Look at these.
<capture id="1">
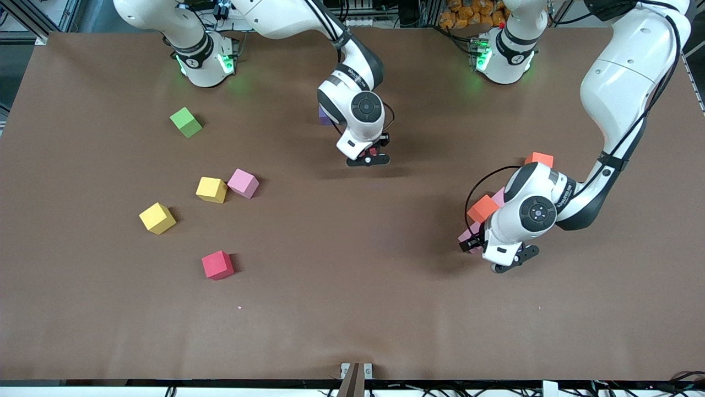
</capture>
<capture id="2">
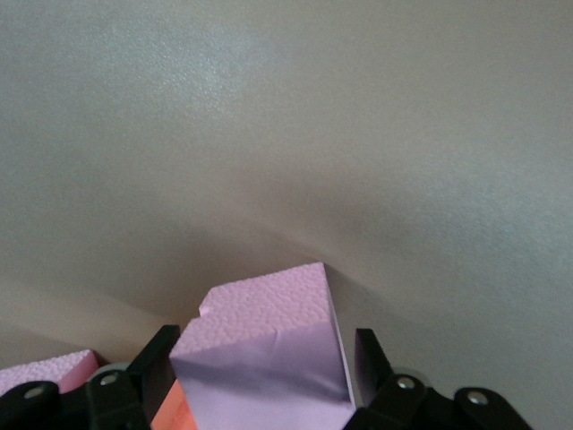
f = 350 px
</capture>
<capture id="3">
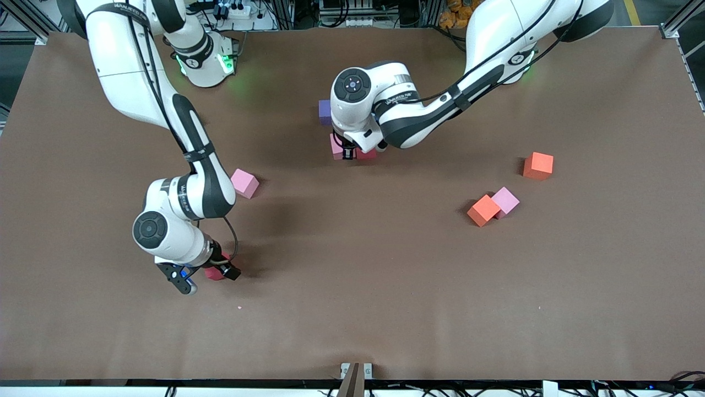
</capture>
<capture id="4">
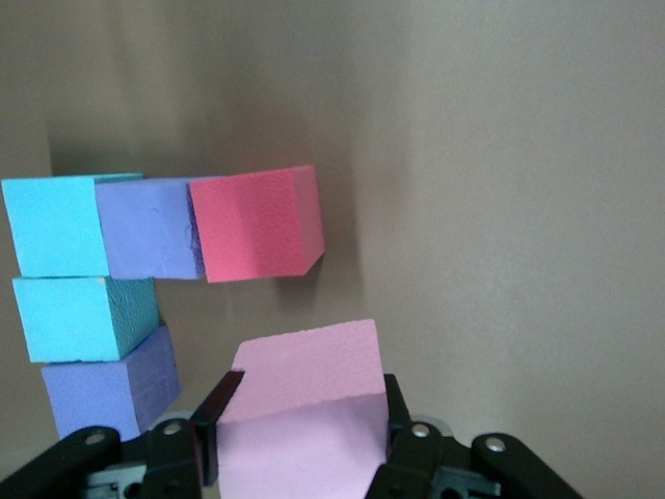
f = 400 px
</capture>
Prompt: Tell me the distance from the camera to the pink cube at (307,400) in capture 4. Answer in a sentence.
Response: From the lens, the pink cube at (307,400) in capture 4 is about 126mm away.

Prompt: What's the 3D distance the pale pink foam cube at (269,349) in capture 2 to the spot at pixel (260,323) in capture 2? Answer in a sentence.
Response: In the real scene, the pale pink foam cube at (269,349) in capture 2 and the spot at pixel (260,323) in capture 2 are separated by 11mm, point to point.

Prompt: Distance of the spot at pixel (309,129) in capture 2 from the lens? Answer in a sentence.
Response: From where the picture was taken, the spot at pixel (309,129) in capture 2 is about 162mm away.

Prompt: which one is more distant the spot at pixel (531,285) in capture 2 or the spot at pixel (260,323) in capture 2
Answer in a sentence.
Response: Depth comparison of the spot at pixel (531,285) in capture 2 and the spot at pixel (260,323) in capture 2: the farther is the spot at pixel (531,285) in capture 2.

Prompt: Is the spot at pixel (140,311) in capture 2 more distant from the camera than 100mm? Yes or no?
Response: yes

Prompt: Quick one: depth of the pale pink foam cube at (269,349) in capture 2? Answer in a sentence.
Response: From where the picture was taken, the pale pink foam cube at (269,349) in capture 2 is about 120mm away.

